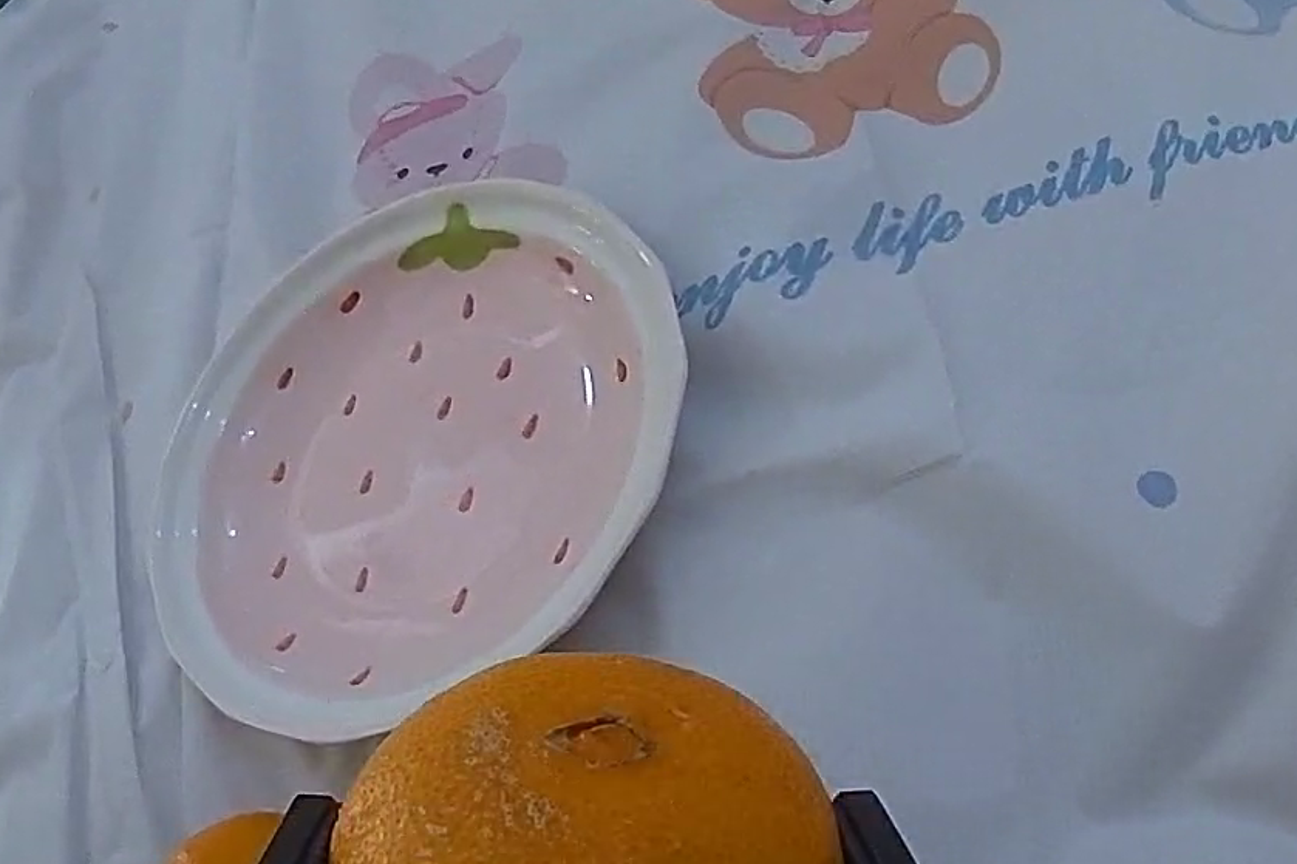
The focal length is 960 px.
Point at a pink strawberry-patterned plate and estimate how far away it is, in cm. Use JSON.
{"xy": [411, 466], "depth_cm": 31.8}
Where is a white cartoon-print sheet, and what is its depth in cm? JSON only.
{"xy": [1228, 144], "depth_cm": 21.1}
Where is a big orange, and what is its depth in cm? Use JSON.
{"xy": [585, 863], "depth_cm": 9.3}
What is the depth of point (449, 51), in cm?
38.2
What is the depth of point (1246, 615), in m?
0.18
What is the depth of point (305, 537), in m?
0.33
